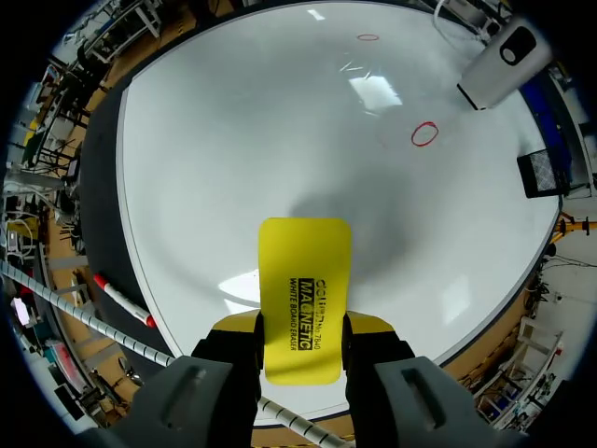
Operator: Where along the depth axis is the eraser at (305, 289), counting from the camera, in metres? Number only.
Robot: 0.092
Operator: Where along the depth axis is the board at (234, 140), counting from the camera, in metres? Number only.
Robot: 0.164
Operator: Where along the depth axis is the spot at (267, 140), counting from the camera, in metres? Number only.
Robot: 0.163
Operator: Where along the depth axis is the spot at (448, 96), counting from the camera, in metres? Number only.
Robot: 0.161
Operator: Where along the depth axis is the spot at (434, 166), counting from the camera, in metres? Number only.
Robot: 0.161
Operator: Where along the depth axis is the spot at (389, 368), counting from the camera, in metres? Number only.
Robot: 0.051
